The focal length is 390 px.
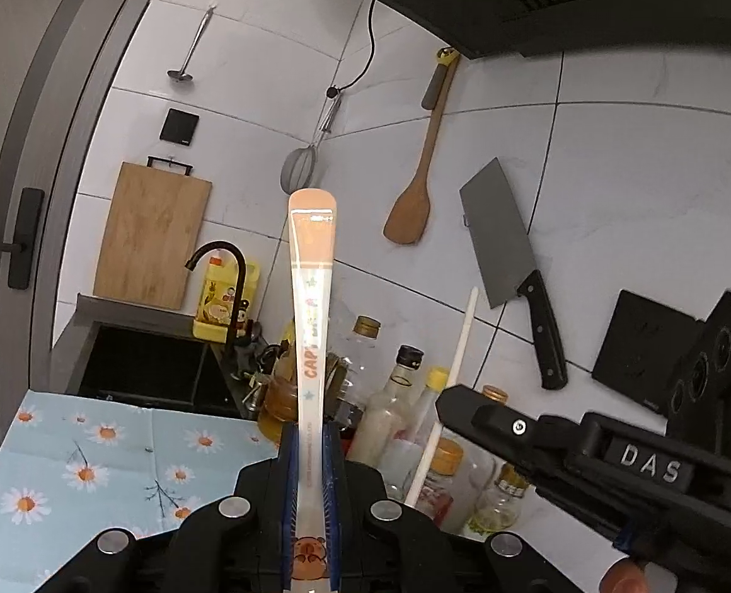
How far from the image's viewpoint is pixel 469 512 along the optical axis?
339 millimetres

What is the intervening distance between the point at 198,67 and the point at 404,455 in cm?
104.0

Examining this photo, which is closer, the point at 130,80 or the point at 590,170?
the point at 590,170

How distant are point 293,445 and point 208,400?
895 millimetres

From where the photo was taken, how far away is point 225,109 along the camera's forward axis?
925 millimetres

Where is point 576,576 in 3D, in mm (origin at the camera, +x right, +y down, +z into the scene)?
(218, 257, 262)

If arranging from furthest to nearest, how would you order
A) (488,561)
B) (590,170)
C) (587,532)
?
(590,170) → (587,532) → (488,561)

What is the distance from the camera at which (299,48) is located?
973 mm

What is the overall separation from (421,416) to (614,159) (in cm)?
36.7

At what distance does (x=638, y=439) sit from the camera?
9.0 cm

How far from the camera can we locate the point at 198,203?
0.946 metres

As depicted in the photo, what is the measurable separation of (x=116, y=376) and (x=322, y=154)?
0.801m

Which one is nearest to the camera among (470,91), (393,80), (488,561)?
(488,561)

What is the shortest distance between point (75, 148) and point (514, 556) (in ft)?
3.710

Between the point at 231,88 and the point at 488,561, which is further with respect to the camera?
the point at 231,88

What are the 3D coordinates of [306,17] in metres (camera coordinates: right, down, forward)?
(-0.142, -0.860, 0.955)

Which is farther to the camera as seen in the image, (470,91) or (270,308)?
(270,308)

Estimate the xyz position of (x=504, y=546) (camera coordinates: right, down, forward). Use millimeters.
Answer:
(31, 50, 65)

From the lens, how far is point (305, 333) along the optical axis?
0.395 ft

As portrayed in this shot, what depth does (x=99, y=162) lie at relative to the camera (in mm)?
795

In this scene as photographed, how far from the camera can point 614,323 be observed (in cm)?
31.4

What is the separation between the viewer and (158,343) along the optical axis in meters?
0.904

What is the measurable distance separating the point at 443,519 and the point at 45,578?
405mm
